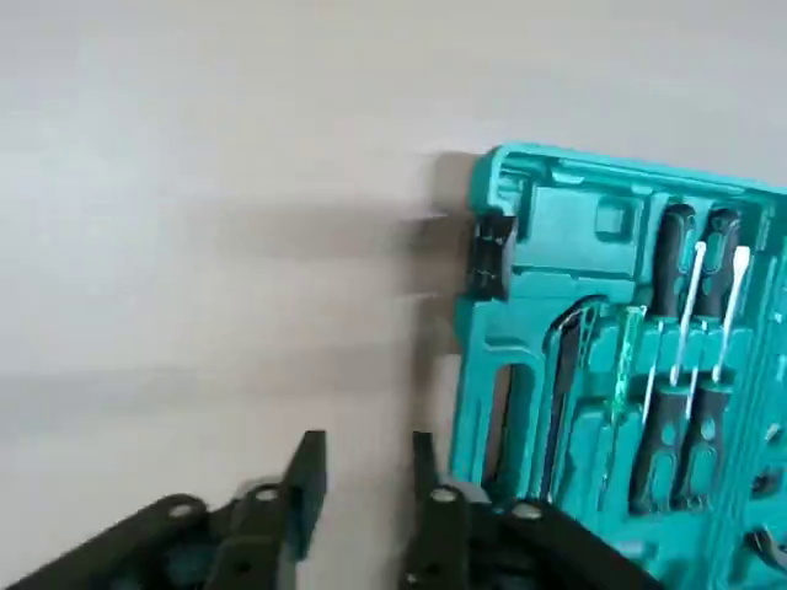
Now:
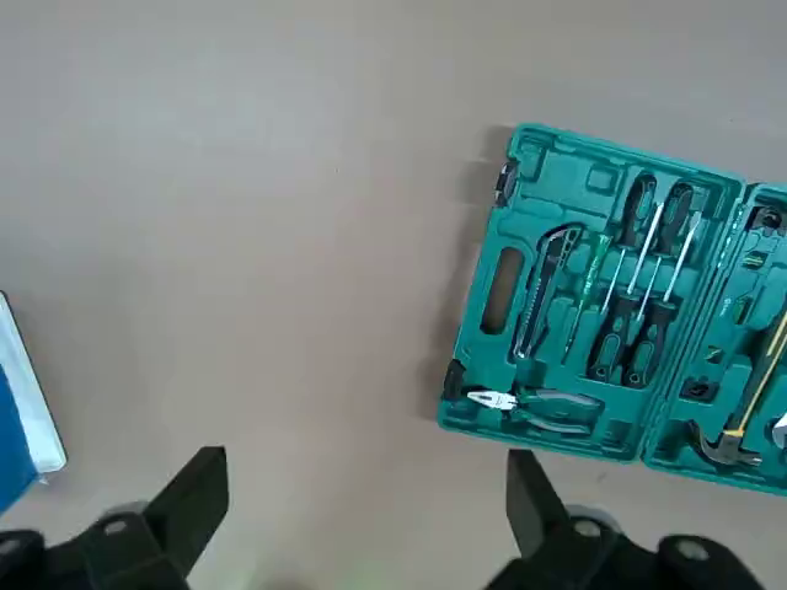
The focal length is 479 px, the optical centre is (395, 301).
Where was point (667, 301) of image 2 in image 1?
[718, 381]
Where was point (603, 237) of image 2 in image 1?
[632, 311]
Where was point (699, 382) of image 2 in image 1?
[760, 475]
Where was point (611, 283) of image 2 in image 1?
[649, 375]
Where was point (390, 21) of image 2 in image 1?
out of view
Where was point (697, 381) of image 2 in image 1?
[759, 474]
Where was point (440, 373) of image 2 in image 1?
hidden
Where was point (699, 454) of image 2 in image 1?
[769, 564]
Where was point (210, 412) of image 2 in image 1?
out of view
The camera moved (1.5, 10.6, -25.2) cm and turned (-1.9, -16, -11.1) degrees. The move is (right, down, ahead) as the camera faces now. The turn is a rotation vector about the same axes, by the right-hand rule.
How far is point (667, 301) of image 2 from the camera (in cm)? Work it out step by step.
In image 1: (718, 381)
Lens distortion: small
Corrected for the turn = (718, 381) rotated by (1.9, 16, 11.1) degrees = (931, 477)
Parallax in x = 931 - 667 = 264 px
Pixels from centre = 931 - 395 = 536 px
Depth = (focal length · move right - pixels from centre · move ahead) / parallax = (479 · 1.5 - 536 · (-25.2)) / 264 = (718.5 - (-13507.2)) / 264 = 14225.7 / 264 = 53.9 cm
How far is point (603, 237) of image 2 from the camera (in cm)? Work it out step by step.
In image 1: (632, 311)
Lens distortion: small
Corrected for the turn = (632, 311) rotated by (1.9, 16, 11.1) degrees = (823, 365)
Parallax in x = 823 - 603 = 220 px
Pixels from centre = 823 - 395 = 428 px
Depth = (focal length · move right - pixels from centre · move ahead) / parallax = (479 · 1.5 - 428 · (-25.2)) / 220 = (718.5 - (-10785.6)) / 220 = 11504.1 / 220 = 52.3 cm
